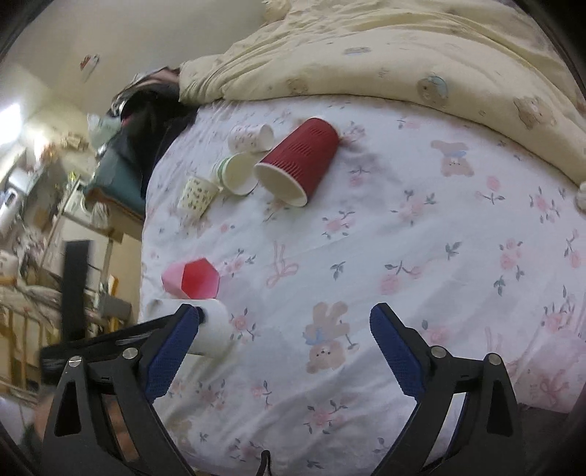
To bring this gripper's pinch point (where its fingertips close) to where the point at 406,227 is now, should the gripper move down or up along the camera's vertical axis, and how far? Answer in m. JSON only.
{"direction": "up", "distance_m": 0.054}

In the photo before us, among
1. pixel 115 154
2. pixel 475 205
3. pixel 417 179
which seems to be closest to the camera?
pixel 475 205

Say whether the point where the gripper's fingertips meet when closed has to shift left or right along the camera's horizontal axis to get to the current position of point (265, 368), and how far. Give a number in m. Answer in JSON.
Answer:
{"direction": "left", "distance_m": 0.023}

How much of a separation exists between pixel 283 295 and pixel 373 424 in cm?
18.2

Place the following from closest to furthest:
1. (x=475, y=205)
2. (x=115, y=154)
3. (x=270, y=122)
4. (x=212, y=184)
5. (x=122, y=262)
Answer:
(x=475, y=205), (x=212, y=184), (x=270, y=122), (x=115, y=154), (x=122, y=262)

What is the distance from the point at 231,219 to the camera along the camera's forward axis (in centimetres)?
37.9

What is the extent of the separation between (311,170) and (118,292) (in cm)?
210.2

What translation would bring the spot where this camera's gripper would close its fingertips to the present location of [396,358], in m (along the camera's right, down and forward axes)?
(0.048, 0.013, -0.049)

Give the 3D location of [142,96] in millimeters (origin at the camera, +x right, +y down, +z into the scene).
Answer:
(-728, -759, 803)

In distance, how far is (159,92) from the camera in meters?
0.829

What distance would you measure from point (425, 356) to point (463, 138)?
0.291 m

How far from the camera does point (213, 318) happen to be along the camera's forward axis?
20.9 cm

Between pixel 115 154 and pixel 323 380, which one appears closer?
pixel 323 380

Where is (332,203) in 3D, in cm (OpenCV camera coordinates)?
(6.4, -5.4, 29.3)

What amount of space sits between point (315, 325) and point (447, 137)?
294 mm

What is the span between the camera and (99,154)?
647mm

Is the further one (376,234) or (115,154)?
(115,154)

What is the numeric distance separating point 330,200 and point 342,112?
177mm

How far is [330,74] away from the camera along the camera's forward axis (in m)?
0.320

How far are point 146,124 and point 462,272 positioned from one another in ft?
3.614

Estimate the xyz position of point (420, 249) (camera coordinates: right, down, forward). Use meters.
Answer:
(0.143, 0.007, 0.204)

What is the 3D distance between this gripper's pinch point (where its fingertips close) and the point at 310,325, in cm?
12.3

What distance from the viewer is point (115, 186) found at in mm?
516

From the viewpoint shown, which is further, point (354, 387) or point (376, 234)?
point (376, 234)

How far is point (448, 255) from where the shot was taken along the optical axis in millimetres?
183

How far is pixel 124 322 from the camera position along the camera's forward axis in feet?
4.298

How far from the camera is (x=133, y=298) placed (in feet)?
4.612
